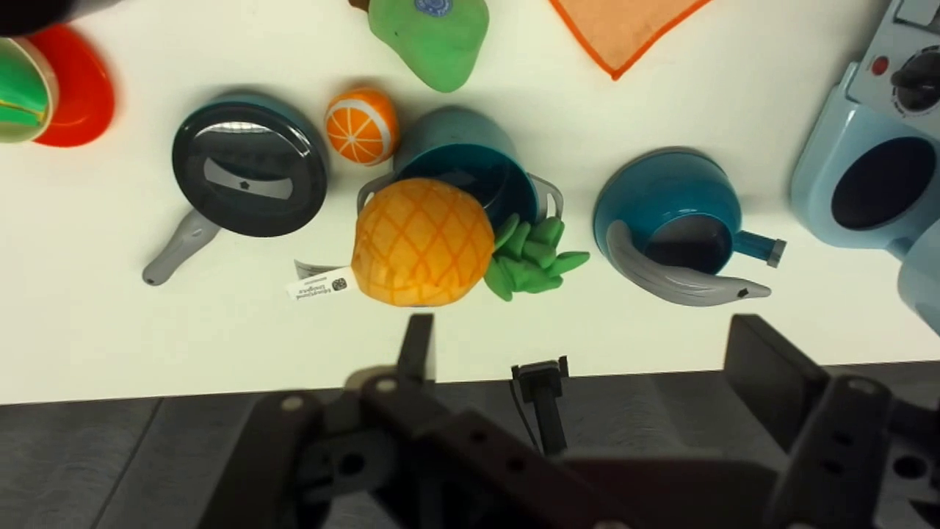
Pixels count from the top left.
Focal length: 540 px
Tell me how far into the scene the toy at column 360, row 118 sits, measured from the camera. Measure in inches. 15.0
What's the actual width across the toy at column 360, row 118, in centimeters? 5.2
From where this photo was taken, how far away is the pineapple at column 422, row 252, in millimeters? 319
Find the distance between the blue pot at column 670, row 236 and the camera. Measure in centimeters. 44.9
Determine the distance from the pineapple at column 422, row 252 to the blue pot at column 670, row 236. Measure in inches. 9.3
